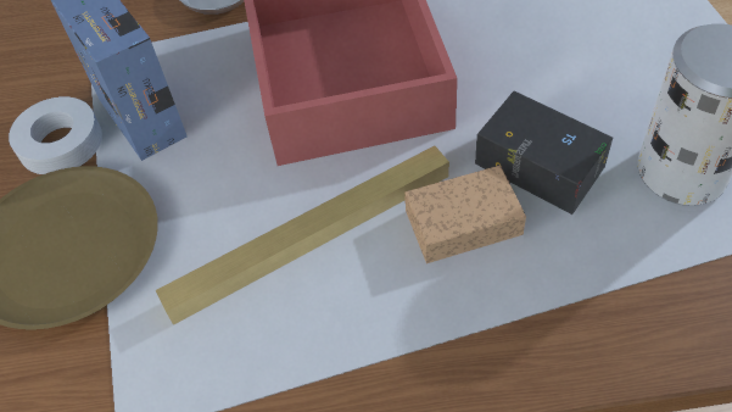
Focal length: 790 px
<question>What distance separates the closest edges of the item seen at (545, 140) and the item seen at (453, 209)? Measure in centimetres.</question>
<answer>Approx. 0.7 centimeters.</answer>
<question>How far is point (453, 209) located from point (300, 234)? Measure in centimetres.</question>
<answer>Approx. 10.6 centimeters.</answer>
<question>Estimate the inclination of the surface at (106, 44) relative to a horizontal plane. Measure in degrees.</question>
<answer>Approx. 0°.</answer>
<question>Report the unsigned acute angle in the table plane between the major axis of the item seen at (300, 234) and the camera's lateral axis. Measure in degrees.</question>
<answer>Approx. 31°.</answer>
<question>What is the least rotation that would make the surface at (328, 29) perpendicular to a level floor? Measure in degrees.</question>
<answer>Approx. 90°.</answer>
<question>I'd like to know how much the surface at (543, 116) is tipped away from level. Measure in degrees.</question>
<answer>Approx. 0°.</answer>
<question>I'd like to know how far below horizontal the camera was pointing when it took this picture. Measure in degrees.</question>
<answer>Approx. 55°.</answer>
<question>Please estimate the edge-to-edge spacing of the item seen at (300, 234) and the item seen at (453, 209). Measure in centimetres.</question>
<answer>Approx. 0.8 centimeters.</answer>
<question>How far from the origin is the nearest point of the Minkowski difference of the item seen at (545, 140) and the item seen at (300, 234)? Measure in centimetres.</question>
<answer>Approx. 2.3 centimeters.</answer>
